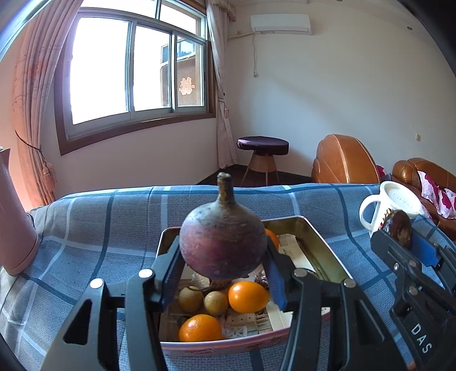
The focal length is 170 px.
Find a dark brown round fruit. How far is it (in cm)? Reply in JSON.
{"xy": [222, 237], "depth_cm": 8.3}
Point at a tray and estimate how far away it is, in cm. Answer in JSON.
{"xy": [327, 264], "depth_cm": 17.6}
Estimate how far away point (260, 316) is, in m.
0.150
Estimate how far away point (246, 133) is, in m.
2.370
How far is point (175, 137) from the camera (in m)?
1.573
